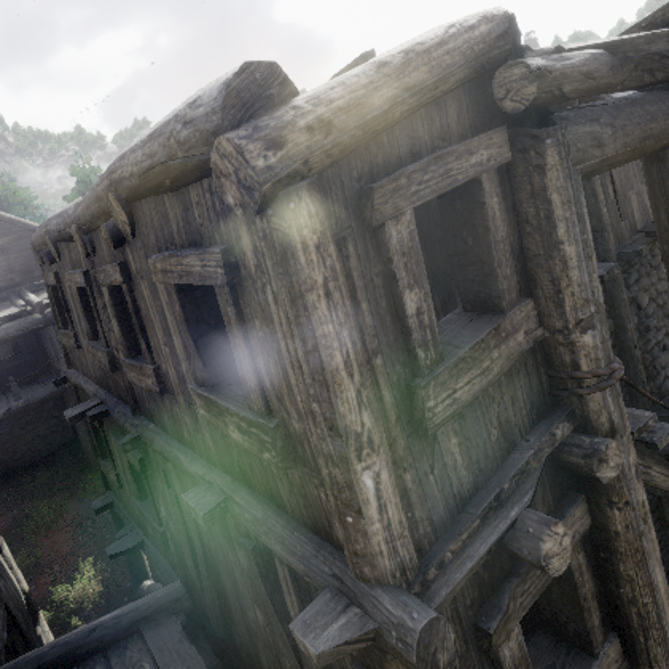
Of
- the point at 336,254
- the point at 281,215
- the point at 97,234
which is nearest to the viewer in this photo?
the point at 281,215

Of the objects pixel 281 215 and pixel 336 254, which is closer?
pixel 281 215

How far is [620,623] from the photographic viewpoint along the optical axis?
4705 mm

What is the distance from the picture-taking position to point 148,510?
803 cm

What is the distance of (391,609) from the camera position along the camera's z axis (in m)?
2.94

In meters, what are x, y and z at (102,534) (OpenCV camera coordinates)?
(-6.43, 5.44, 14.06)

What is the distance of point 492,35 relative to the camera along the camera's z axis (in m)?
3.37

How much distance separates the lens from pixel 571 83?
334cm

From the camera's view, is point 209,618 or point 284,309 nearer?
point 284,309

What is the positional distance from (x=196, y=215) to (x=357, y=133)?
1.19 metres

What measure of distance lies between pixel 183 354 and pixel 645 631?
4.29 metres

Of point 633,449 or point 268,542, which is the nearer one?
point 268,542

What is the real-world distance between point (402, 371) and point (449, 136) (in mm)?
1548

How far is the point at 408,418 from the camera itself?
3.22m

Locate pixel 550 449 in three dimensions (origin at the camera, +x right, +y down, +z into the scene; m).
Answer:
(1.51, 0.79, 3.96)

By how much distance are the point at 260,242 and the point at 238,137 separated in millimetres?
559

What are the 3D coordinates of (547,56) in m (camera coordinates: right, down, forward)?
(1.37, -1.81, 3.30)

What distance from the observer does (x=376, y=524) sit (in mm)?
2996

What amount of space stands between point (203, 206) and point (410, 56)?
1.56 metres

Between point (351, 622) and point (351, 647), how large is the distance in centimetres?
11

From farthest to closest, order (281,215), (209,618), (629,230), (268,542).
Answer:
(629,230), (209,618), (268,542), (281,215)

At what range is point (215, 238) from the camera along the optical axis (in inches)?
122

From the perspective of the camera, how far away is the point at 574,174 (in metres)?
3.71
